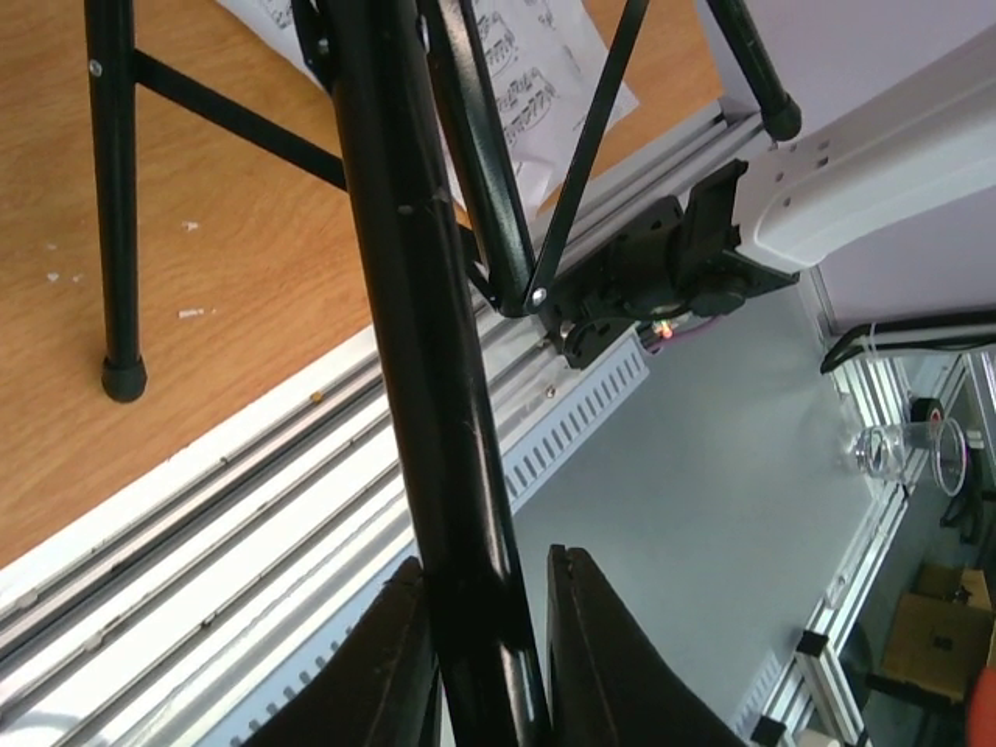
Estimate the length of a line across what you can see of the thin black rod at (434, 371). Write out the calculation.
Physical span ≈ 1.3 cm
Endpoints: (385, 381), (482, 362)
Span in pixels = √((482 - 385)² + (381 - 362)²) = 99 px
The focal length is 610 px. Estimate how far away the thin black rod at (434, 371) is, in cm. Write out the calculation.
Distance = focal length × physical span / span in pixels = 610 × 1.3 / 99 = 8.0 cm
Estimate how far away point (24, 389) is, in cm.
27.5
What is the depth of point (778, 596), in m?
0.648
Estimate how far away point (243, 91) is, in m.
0.337
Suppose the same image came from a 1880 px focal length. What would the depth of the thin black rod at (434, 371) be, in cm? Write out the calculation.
Distance = focal length × physical span / span in pixels = 1880 × 1.3 / 99 = 24.7 cm
